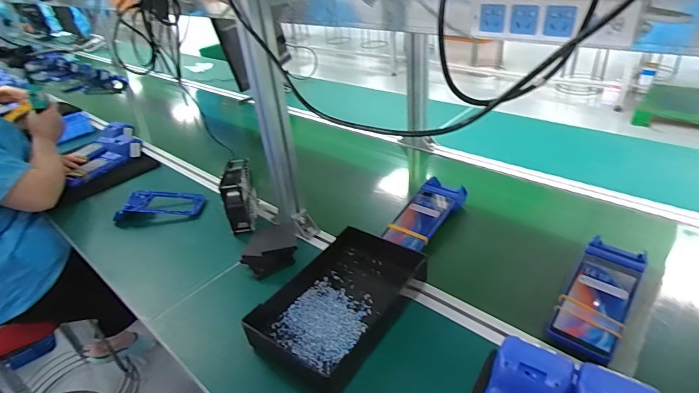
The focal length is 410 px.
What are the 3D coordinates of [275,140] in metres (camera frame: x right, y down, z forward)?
(-0.132, -0.099, 0.727)

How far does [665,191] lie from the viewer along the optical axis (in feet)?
3.638

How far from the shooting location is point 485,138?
1203 millimetres

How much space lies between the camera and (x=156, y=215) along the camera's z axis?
0.889m

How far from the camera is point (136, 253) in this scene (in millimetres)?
815

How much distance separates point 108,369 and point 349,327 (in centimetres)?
109.7

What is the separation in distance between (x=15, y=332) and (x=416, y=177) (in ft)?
3.445

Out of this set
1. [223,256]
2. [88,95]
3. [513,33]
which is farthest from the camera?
[88,95]

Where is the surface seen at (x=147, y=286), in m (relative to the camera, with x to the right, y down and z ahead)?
(-0.360, 0.161, 0.731)

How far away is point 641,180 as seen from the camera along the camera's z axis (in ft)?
3.737

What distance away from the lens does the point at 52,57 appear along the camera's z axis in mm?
2045

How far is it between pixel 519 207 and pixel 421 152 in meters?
0.319

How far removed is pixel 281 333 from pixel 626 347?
470mm

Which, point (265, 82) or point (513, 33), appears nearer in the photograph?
point (513, 33)

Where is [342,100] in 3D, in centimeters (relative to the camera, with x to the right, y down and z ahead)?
(-3.0, -39.8, 170.1)

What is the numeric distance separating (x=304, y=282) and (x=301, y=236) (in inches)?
5.67

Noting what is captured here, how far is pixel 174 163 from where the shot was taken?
122.2 cm

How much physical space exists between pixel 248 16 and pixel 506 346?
0.575 metres

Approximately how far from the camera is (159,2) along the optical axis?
2.738 feet

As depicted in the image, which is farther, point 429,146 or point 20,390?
point 20,390

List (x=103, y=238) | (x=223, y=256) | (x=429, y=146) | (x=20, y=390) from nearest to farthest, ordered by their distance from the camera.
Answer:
(x=223, y=256), (x=103, y=238), (x=429, y=146), (x=20, y=390)

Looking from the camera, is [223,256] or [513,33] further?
[223,256]

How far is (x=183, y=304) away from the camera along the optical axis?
680 mm
